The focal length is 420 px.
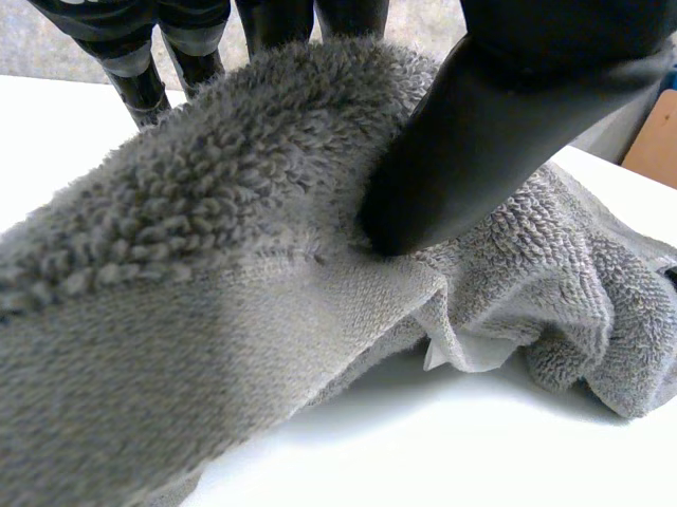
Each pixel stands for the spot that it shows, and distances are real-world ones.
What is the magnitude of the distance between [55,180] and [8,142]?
3.60 inches

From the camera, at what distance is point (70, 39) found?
21.42 inches

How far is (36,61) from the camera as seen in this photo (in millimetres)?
541

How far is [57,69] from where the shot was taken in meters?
0.555

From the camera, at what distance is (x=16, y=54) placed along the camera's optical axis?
1.733 ft

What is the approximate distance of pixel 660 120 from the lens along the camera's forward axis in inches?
46.62

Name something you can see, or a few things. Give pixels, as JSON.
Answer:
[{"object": "cloth", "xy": [212, 265]}]

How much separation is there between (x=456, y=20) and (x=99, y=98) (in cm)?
64.6

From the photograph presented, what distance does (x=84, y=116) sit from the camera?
478 millimetres

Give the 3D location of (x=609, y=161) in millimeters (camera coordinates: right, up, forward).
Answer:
(851, 303, 1296)

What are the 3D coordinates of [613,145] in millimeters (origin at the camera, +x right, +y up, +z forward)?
(834, 342, 1255)

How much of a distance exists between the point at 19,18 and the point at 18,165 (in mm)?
289

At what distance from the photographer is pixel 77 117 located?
0.471m

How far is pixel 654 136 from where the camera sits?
120.0cm
